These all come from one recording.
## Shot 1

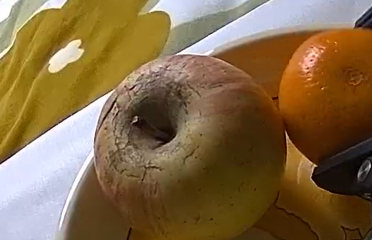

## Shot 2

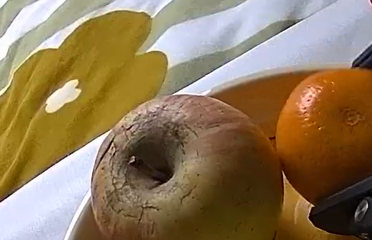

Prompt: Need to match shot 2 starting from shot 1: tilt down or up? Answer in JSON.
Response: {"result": "up"}

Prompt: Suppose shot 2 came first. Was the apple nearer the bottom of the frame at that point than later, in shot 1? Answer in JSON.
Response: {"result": "yes"}

